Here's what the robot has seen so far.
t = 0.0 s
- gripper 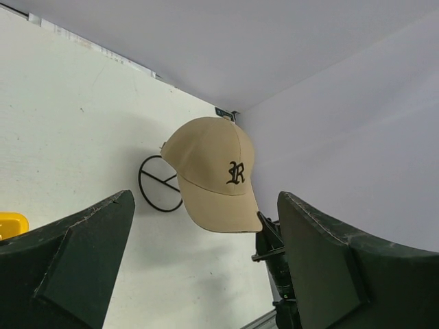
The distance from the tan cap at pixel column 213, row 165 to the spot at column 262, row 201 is 0.547 meters.
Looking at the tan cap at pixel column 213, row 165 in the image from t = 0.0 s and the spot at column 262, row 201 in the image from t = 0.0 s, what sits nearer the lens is the tan cap at pixel column 213, row 165 in the image from t = 0.0 s.
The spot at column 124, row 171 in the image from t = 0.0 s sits 0.595 meters from the camera.
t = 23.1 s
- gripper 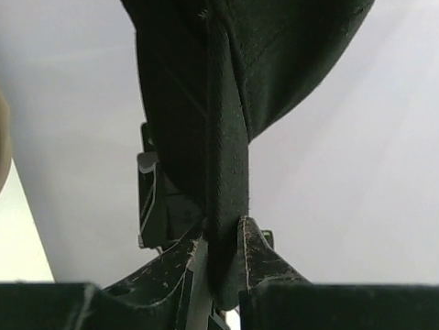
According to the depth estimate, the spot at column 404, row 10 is 0.632 meters from the camera.
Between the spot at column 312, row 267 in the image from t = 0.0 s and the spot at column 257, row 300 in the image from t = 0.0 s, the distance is 0.797 meters.
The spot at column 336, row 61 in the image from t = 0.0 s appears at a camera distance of 0.870 meters.
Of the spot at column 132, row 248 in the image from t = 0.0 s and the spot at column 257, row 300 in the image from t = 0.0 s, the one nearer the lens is the spot at column 132, row 248 in the image from t = 0.0 s.
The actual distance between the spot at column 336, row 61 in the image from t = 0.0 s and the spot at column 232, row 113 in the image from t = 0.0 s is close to 0.420 meters.
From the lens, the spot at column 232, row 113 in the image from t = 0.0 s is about 1.110 meters away.
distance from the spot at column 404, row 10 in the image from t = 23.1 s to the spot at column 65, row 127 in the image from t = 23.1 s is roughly 0.652 meters
